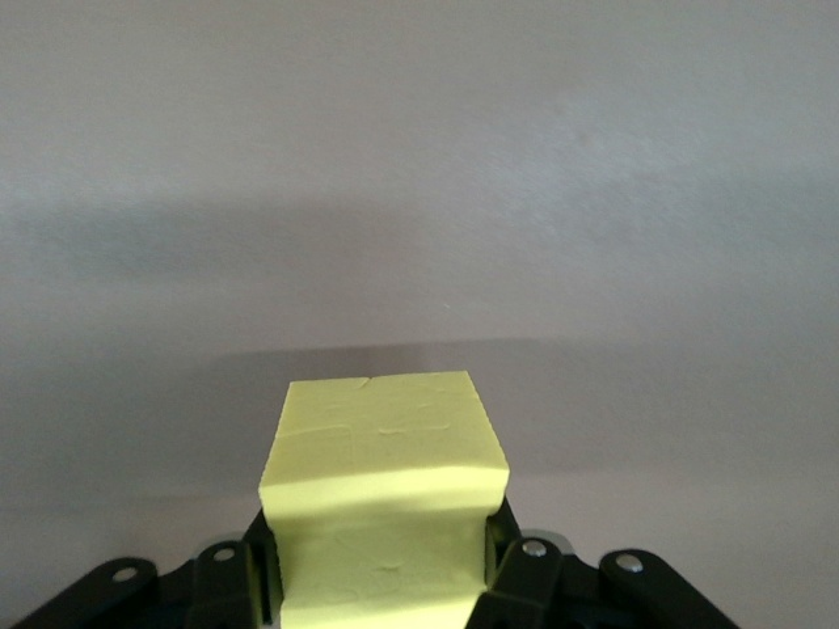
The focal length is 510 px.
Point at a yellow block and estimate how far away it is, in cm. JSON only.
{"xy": [386, 477], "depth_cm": 12.1}
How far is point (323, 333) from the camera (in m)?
0.235
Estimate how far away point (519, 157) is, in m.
0.224
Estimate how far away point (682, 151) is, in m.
0.227
